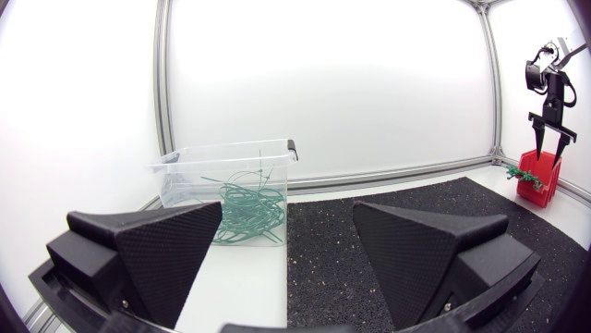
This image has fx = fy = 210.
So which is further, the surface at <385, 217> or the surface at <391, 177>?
surface at <391, 177>
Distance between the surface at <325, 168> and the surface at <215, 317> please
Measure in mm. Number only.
517
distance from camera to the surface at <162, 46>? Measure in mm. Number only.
517
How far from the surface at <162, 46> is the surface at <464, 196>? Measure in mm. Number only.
982
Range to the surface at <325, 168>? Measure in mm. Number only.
640
